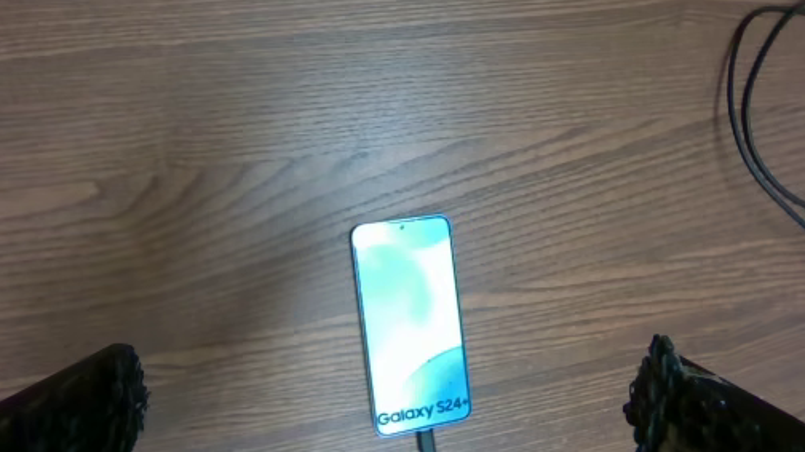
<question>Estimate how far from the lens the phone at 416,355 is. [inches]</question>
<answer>Roughly 15in from the viewpoint.</answer>
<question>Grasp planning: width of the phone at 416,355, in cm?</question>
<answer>Around 7cm, I'd say.</answer>
